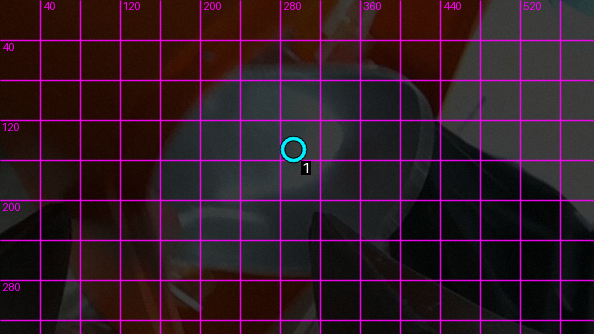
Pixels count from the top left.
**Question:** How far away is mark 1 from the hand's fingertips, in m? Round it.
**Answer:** Approximately 0.06 m

